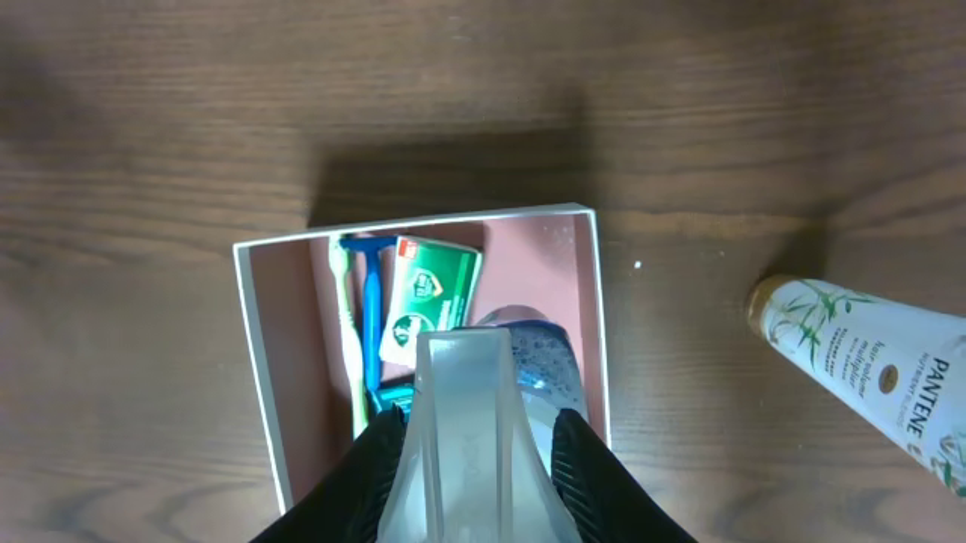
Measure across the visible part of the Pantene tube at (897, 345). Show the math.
Real size: about 5.5 cm
Edges: (848, 407), (927, 309)
Apparent size = sqrt((927 - 848)^2 + (407 - 309)^2) = 126 px
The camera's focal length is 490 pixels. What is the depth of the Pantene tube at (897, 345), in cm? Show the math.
Depth = focal length * real size / apparent size = 490 * 5.5 / 126 = 21.4 cm
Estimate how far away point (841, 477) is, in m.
0.34
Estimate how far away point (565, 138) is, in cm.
32.4
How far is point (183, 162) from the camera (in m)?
0.35
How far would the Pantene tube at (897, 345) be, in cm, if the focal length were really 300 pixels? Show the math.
Depth = focal length * real size / apparent size = 300 * 5.5 / 126 = 13.1 cm
